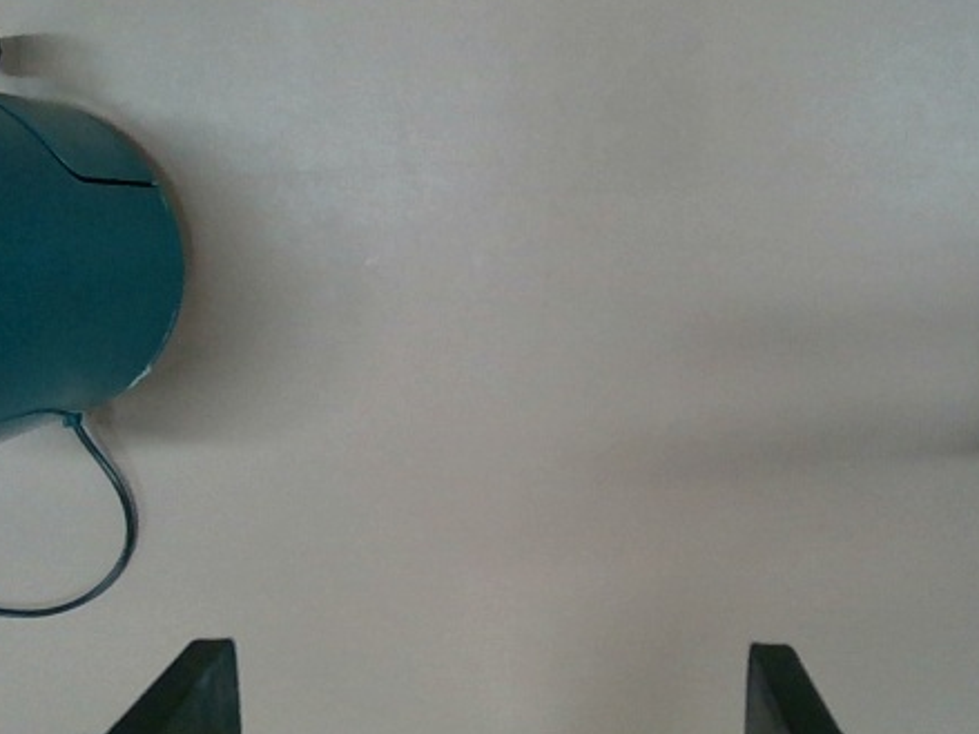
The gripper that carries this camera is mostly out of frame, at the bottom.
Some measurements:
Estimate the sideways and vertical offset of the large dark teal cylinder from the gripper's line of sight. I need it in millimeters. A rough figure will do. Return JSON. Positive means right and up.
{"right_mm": -263, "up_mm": 100}
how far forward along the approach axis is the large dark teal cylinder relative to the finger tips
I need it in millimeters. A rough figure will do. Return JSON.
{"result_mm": 279}
